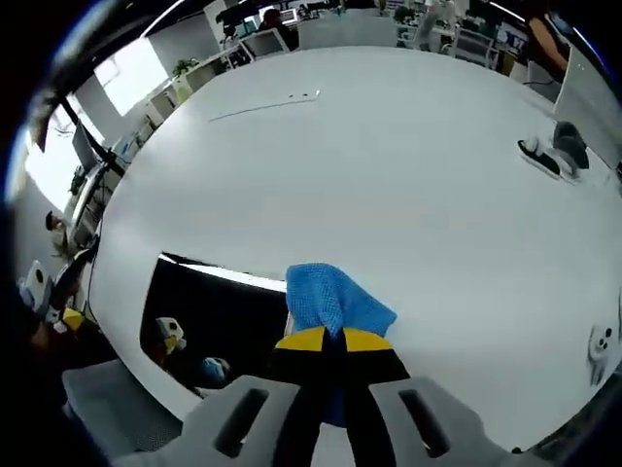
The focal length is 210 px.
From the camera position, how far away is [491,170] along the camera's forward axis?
211 mm

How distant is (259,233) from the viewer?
0.225 meters

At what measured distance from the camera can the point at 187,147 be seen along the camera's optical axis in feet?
1.257

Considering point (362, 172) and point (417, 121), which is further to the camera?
point (417, 121)

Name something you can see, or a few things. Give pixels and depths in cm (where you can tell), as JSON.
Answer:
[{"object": "mirror", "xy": [223, 310]}, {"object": "blue cloth", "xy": [332, 300], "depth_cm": 11.0}]

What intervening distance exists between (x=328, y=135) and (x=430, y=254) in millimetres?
224

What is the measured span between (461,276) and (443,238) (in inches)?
1.71

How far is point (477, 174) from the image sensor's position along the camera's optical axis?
21.1 cm

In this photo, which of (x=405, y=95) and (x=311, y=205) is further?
(x=405, y=95)

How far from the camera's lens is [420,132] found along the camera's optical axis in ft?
0.859

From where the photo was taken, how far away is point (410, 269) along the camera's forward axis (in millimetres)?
178

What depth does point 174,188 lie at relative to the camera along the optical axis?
312mm

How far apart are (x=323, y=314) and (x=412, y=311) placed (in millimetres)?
100

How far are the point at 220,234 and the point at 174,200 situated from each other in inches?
6.30

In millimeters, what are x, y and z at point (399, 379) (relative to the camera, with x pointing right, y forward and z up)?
(30, 61, -55)

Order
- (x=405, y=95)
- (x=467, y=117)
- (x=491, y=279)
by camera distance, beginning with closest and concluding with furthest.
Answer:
(x=491, y=279)
(x=467, y=117)
(x=405, y=95)

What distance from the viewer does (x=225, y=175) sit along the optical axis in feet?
0.942

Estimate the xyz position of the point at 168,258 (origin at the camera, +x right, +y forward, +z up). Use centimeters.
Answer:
(-21.8, 23.1, -3.0)
